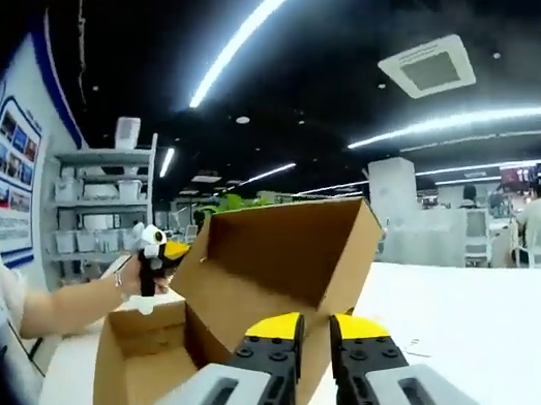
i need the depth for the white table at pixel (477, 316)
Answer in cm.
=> 24.2 centimetres
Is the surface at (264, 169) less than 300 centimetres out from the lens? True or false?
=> false
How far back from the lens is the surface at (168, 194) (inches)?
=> 214.2 inches
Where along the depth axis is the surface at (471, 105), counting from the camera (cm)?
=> 188.1 centimetres
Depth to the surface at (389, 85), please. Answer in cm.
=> 213.7 centimetres
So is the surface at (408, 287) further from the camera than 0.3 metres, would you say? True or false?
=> true
